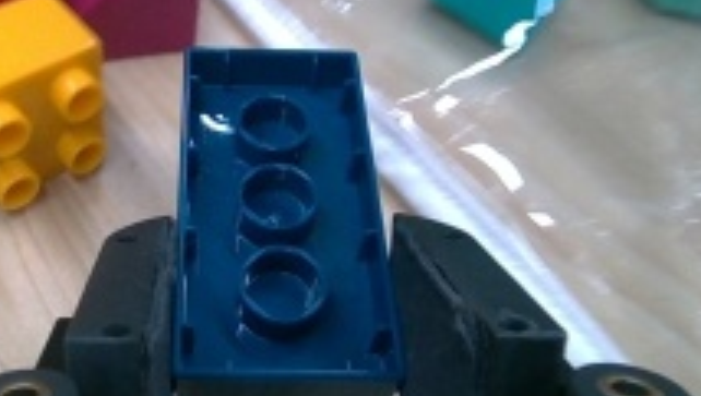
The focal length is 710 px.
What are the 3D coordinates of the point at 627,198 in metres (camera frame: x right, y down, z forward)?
(0.064, 0.000, 0.183)

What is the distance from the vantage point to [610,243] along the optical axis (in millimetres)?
173

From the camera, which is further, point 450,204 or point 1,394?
point 450,204

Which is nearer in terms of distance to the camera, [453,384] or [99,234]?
[453,384]

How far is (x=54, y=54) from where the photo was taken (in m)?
0.12

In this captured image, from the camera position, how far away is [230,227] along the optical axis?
0.325 ft

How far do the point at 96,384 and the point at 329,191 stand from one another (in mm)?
52

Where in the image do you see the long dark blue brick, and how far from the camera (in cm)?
[283, 214], 10.4 cm

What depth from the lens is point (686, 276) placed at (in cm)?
17.2

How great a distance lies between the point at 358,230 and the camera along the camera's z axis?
0.10m

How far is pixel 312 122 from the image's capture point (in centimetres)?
12.1

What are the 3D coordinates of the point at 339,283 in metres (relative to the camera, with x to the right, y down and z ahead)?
(-0.002, 0.011, 0.096)

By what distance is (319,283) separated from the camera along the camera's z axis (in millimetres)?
91

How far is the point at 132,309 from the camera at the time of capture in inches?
2.81

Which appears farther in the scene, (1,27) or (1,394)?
(1,27)

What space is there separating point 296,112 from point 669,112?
130 millimetres

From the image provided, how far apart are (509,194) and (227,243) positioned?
94mm

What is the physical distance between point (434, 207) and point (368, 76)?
1.80 inches
